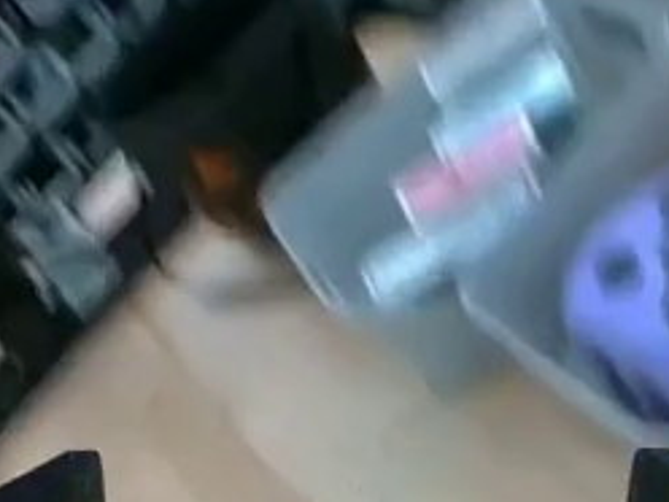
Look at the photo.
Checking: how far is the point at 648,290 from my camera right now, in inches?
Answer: It's about 12.1 inches away.
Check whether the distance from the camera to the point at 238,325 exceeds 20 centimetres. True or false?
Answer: true
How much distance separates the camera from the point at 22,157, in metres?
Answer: Around 2.248 metres.
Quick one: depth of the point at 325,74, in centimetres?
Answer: Estimated at 53.1 centimetres.
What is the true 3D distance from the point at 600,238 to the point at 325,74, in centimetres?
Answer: 24.3 centimetres or so.
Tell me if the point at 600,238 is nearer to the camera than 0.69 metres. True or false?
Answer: true
